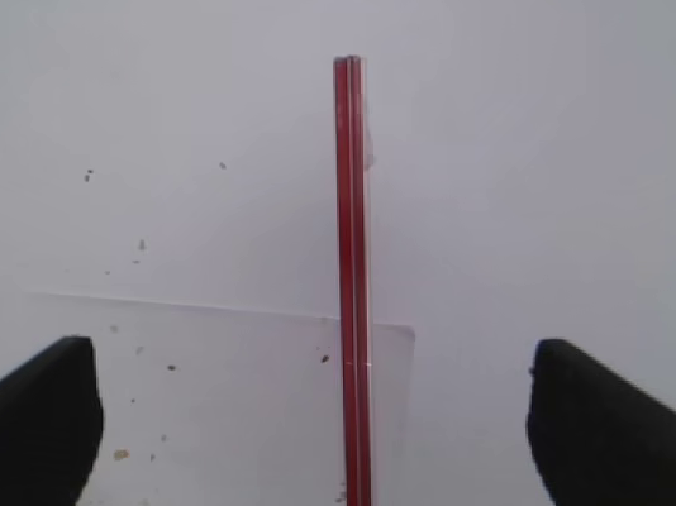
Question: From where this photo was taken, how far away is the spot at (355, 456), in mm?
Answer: 260 millimetres.

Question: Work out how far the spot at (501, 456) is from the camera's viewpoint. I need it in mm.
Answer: 262 millimetres.

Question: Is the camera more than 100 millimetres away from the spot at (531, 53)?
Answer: Yes.

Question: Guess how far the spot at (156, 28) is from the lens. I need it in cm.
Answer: 23.2 centimetres.

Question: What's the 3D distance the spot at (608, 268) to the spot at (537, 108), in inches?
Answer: 2.8 inches.

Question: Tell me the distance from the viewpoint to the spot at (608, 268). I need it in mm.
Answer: 252 millimetres.

